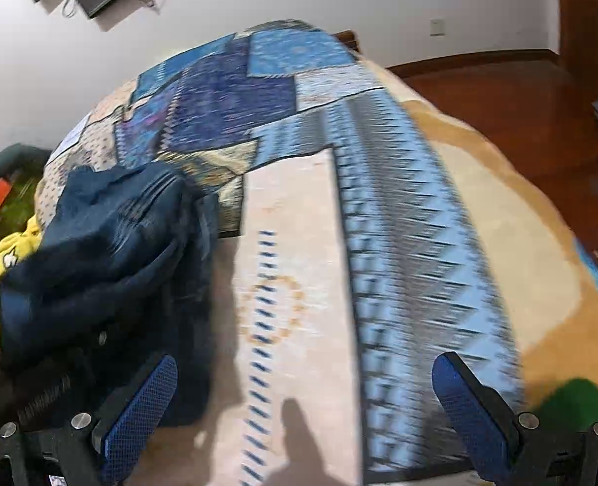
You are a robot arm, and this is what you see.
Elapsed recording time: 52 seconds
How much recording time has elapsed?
The elapsed recording time is 52 seconds.
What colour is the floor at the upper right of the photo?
The floor is reddish-brown.
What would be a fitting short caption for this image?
Gripper over a patterned bed
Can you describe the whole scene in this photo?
A bed with a patterned patchwork cover fills most of the view, with dark blue fabric bunched up on its left side. Two gripper fingers with blue pads reach in from the bottom edge. Behind the bed are a pale wall and a reddish-brown floor.
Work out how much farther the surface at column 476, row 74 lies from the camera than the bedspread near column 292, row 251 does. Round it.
97 cm
